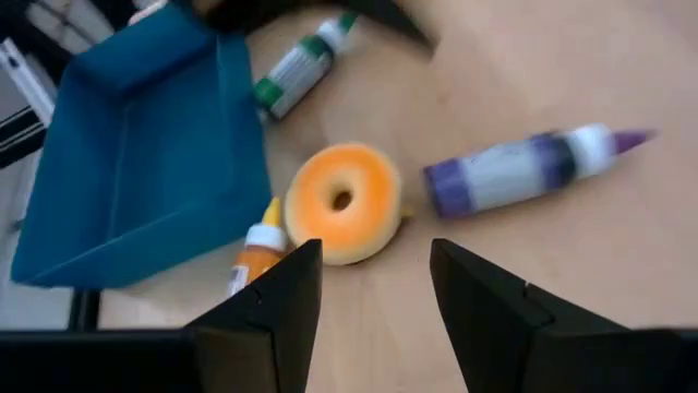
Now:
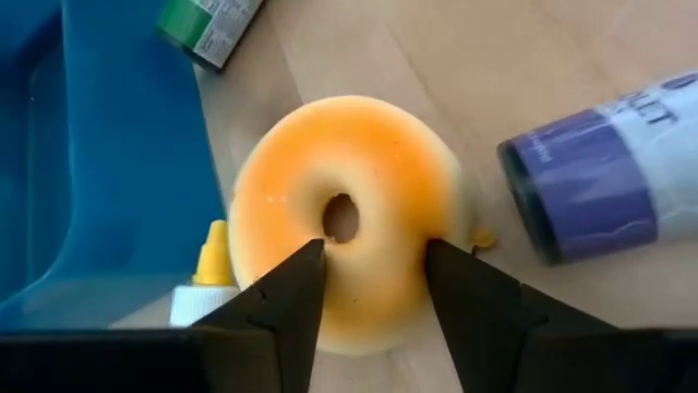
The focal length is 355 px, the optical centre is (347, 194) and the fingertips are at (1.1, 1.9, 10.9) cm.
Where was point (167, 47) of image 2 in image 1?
[251, 103]
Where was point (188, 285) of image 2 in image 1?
[259, 225]
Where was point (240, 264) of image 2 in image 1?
[289, 219]
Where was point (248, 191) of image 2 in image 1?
[298, 185]
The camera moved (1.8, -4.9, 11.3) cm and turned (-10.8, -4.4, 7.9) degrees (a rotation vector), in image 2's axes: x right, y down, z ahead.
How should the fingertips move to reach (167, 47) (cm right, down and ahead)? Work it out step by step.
Match in image 1: (251, 103)
Lens distortion: small
Corrected for the turn = (251, 103) rotated by (10.8, 4.4, -7.9) degrees = (258, 43)
Disparity in x = 258 - 167 = 91 px
Pixels from centre = 258 - 347 = -89 px
Depth = (focal length × move right - pixels from centre × move ahead) / disparity = (355 × 1.8 - (-89) × 11.3) / 91 = (639 - (-1005.7)) / 91 = 1644.7 / 91 = 18.1 cm
Right of the camera ≈ -9.3 cm
Down from the camera ≈ -7.6 cm
Offset = (right, down, depth) - fingertips = (-9.3, -7.6, 18.1) - (1.1, 1.9, 10.9) = (-10.4, -9.5, 7.2) cm
Between the fingers? no
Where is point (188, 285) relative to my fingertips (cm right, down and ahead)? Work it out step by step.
Match in image 1: (259, 225)
Lens distortion: small
Corrected for the turn = (259, 225) rotated by (10.8, 4.4, -7.9) degrees = (288, 168)
Disparity in y = 168 - 285 = -117 px
Pixels from centre = 168 - 194 = -26 px
Depth = (focal length × move down - pixels from centre × move ahead) / disparity = (355 × (-4.9) - (-26) × 11.3) / (-117) = (-1739.5 - (-293.8)) / (-117) = -1445.7 / (-117) = 12.4 cm
Right of the camera = (x - centre x) × depth / focal length = (188 - 347) × 12.4 / 355 = -5.6 cm
Down from the camera = (y - centre y) × depth / focal length = (285 - 194) × 12.4 / 355 = 3.2 cm
Offset = (right, down, depth) - fingertips = (-5.6, 3.2, 12.4) - (1.1, 1.9, 10.9) = (-6.7, 1.3, 1.5) cm
Between the fingers? no
